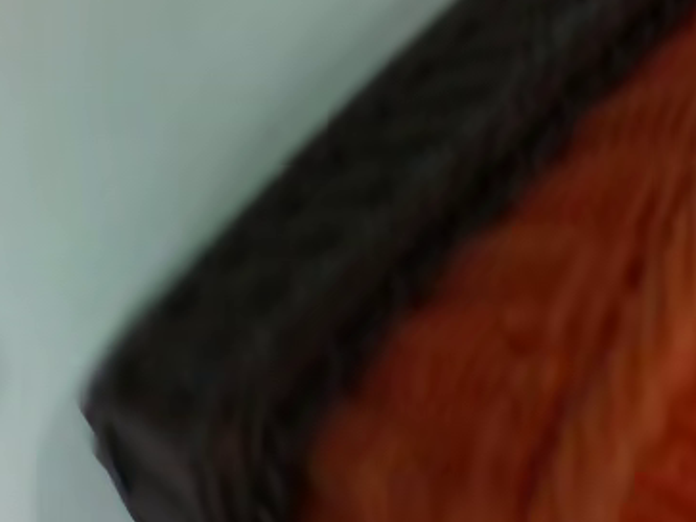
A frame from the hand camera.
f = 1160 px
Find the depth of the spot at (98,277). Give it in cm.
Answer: Estimated at 28.6 cm.
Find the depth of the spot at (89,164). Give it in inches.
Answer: Close to 11.0 in.
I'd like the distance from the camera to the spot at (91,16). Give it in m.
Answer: Its depth is about 0.274 m.
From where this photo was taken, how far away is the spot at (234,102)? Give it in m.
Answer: It's 0.297 m away.
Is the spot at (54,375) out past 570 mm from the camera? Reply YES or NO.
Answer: NO.
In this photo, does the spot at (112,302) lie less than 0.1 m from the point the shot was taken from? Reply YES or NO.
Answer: NO.
